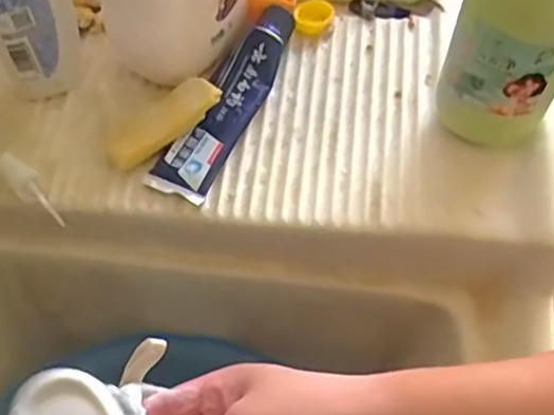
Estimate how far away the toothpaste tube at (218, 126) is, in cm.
46.1
